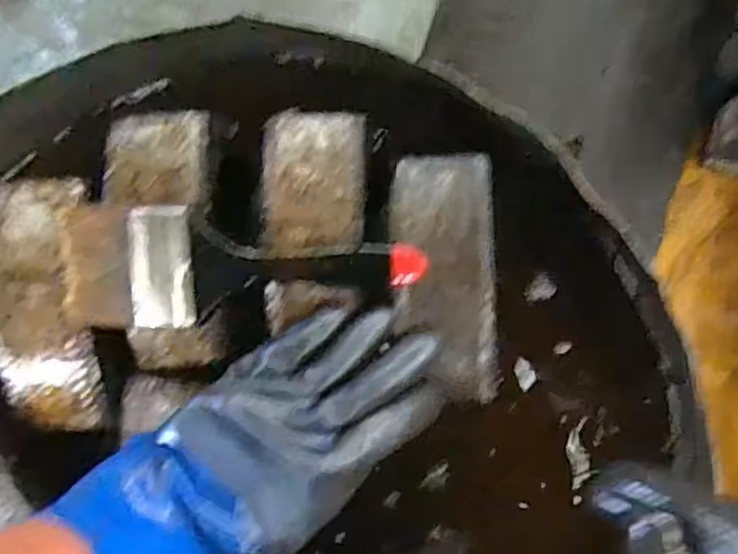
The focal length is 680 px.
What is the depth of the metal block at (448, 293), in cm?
41.0
